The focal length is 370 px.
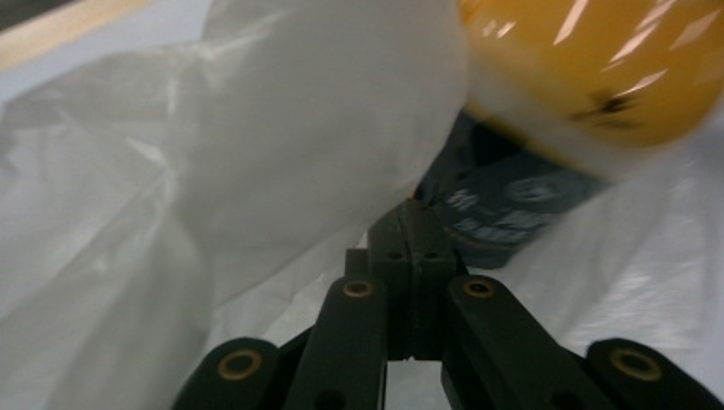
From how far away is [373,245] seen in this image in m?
0.09

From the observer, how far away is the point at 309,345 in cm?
5.8

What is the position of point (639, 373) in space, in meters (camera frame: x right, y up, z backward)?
(0.040, -0.024, -0.053)

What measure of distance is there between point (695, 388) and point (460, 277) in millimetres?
38

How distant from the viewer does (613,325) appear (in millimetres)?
191

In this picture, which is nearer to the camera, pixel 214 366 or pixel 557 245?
pixel 214 366

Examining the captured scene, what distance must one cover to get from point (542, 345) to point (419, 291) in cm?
2.8

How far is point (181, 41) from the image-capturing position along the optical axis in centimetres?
30.6

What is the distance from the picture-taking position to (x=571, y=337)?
0.19 metres

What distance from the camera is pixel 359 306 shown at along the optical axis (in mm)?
68

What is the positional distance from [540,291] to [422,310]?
0.15 meters

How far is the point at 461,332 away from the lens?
66 millimetres

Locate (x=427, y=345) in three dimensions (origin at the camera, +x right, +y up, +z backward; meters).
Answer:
(0.015, -0.031, -0.082)

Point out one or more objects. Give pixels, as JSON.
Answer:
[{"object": "orange bottle", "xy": [598, 58]}]

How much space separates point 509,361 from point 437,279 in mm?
27

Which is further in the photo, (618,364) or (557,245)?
(557,245)

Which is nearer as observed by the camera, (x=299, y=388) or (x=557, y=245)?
(x=299, y=388)

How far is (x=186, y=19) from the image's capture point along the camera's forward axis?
1.032 feet
